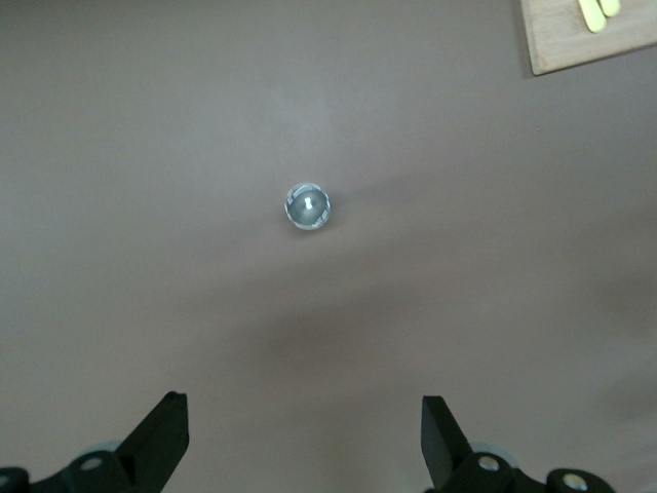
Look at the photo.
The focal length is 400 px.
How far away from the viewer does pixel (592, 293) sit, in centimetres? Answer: Roughly 59.7 centimetres.
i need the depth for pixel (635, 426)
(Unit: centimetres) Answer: The camera is 64.4 centimetres from pixel (635, 426).
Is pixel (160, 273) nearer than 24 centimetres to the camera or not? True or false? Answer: False
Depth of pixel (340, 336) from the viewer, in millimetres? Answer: I'd estimate 577 millimetres.
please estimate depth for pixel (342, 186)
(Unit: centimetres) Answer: Its depth is about 54.0 centimetres.
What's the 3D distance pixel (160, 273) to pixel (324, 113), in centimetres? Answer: ~30.9 centimetres
